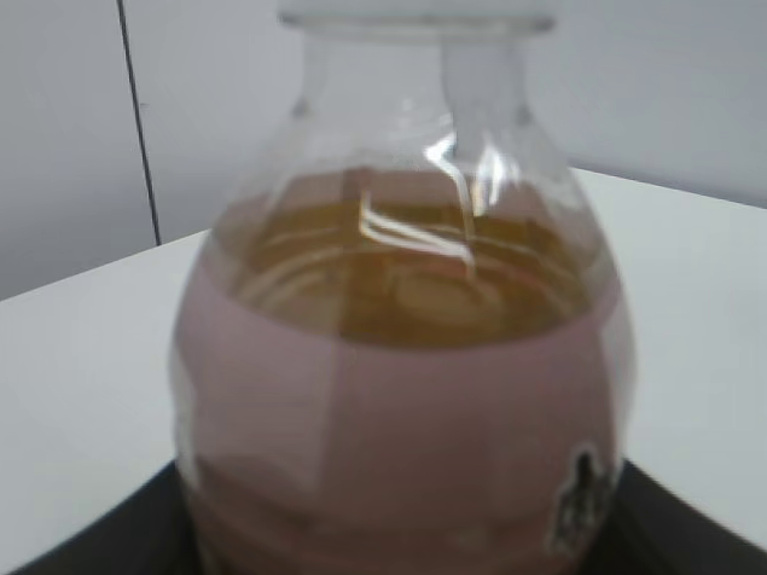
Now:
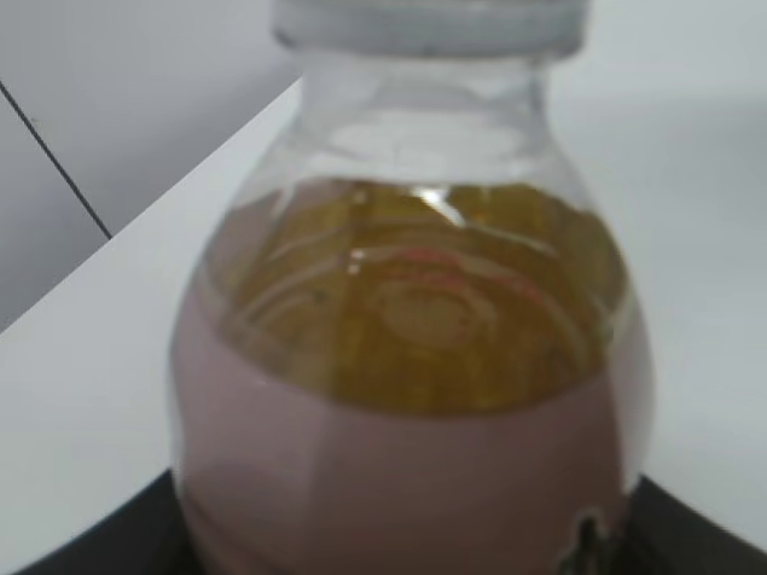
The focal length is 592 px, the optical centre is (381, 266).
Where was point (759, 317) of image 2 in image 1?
out of view
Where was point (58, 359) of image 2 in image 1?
[69, 333]
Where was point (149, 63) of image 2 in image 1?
[262, 103]
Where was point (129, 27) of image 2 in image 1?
[260, 66]
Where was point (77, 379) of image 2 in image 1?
[81, 360]
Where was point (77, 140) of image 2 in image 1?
[171, 144]
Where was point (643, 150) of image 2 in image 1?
[714, 344]
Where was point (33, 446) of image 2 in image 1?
[11, 409]
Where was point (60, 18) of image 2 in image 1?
[205, 36]
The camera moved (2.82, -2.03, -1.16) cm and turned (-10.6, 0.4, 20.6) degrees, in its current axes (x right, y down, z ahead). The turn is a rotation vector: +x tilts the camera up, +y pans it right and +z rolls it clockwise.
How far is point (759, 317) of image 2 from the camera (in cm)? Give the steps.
Match in image 1: out of view, so can't triangulate
Depth ≈ 25.8 cm
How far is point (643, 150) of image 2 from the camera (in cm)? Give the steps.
Match in image 1: (714, 344)
Lens distortion: small
Without the rotation = (714, 344) rotated by (10.6, -0.4, -20.6) degrees = (699, 114)
Shift in x = 699 - 643 = 56 px
Pixels from centre = 699 - 381 = 318 px
Depth = (focal length × move right - pixels from centre × move ahead) / shift = (592 × 2.82 - 318 × (-1.16)) / 56 = (1669.44 - (-368.88)) / 56 = 2038.32 / 56 = 36.4 cm
